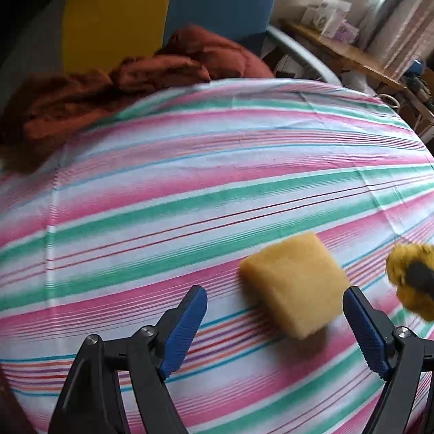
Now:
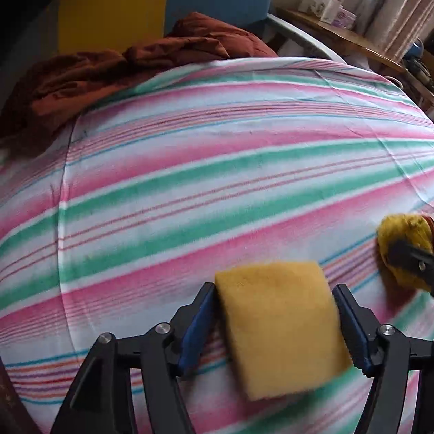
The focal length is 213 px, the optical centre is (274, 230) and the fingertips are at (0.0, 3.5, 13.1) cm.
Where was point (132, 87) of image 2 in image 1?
[115, 114]
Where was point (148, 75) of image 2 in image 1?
[132, 99]
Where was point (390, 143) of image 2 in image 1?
[369, 172]
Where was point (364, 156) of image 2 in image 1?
[337, 188]
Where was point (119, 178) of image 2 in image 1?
[100, 209]
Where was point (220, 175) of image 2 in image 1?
[187, 211]
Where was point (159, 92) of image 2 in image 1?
[140, 119]
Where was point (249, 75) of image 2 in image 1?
[230, 100]
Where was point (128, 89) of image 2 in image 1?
[112, 116]
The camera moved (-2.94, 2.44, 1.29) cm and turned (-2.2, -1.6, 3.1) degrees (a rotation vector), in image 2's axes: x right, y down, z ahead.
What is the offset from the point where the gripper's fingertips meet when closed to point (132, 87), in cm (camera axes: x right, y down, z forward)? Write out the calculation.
In image 1: (115, 114)
Lens distortion: too large to triangulate
Estimated depth ~ 15.5 cm
Right of the camera ~ -15.7 cm
Down from the camera ~ -15.8 cm
From the fingertips = (right, down, depth) - fingertips = (-15.7, -15.8, 15.5) - (0.0, 3.5, 13.1) = (-15.7, -19.3, 2.4) cm
Between the fingers? no
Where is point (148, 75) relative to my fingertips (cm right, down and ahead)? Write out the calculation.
In image 1: (132, 99)
Lens distortion: too large to triangulate
Estimated depth ~ 15.9 cm
Right of the camera ~ -14.1 cm
Down from the camera ~ -17.4 cm
From the fingertips = (right, down, depth) - fingertips = (-14.1, -17.4, 15.9) - (0.0, 3.5, 13.1) = (-14.1, -20.9, 2.8) cm
Between the fingers? no
